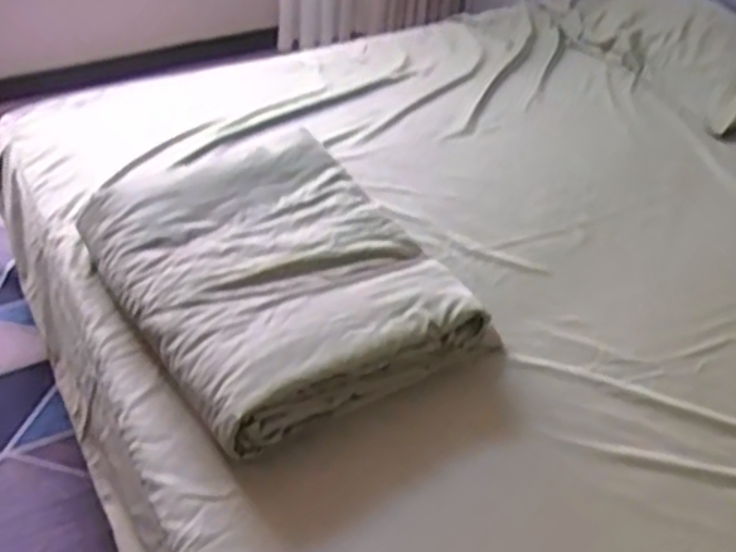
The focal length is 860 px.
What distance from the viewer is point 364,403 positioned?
144.2cm

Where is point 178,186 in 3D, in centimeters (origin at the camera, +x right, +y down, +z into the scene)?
(-39.6, -18.8, 176.3)

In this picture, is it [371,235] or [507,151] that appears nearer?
[371,235]

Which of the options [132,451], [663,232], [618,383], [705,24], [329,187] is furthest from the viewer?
[705,24]

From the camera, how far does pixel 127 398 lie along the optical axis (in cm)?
146.4

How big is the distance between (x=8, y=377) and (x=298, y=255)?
1106 mm

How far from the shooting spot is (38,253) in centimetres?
184.7

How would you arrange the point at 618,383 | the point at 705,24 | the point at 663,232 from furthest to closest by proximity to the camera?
the point at 705,24 → the point at 663,232 → the point at 618,383

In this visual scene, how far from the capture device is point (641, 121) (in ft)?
7.476

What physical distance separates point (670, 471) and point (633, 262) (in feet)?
1.676

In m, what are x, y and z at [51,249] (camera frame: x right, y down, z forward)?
(-0.692, -0.059, 1.817)

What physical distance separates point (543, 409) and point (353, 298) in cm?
37.1

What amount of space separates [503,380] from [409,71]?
110.3cm

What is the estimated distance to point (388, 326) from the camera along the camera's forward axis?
1.444 m

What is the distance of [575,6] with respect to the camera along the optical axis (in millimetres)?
2707

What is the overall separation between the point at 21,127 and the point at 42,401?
27.79 inches

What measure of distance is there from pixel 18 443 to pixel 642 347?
1.408 meters

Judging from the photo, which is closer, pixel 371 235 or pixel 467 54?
pixel 371 235

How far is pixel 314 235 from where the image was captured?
1.606 meters

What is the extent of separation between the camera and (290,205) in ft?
5.495

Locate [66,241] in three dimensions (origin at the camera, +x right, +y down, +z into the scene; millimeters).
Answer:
(-658, -76, 1818)

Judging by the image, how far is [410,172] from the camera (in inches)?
77.46
